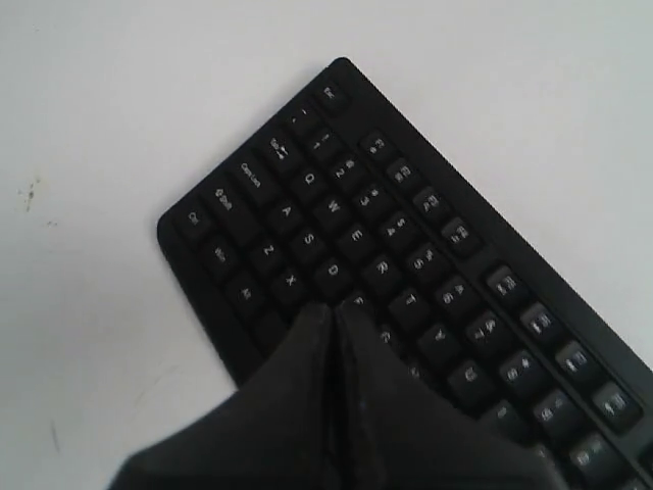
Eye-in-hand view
Input: Camera distance of the spot at [436, 44]? Tell me briefly.
Output: The depth at the spot at [436, 44] is 27.7 centimeters.
Input: Camera distance of the spot at [60, 424]? Tell me briefly.
Output: The depth at the spot at [60, 424] is 27.3 centimeters.
Input: Camera distance of the spot at [462, 406]? Tell me briefly.
Output: The depth at the spot at [462, 406] is 21.0 centimeters.
Input: Camera distance of the spot at [112, 194]? Tell me briefly.
Output: The depth at the spot at [112, 194] is 29.9 centimeters.
Input: Camera distance of the spot at [406, 31]? Tell me briefly.
Output: The depth at the spot at [406, 31] is 28.3 centimeters.
Input: Camera distance of the spot at [266, 149]? Tell me briefly.
Output: The depth at the spot at [266, 149] is 26.0 centimeters.
Input: Distance, the spot at [436, 44] to the spot at [566, 250]? Answer in a sentence.
Output: The direct distance between the spot at [436, 44] and the spot at [566, 250] works out to 12.9 centimeters.
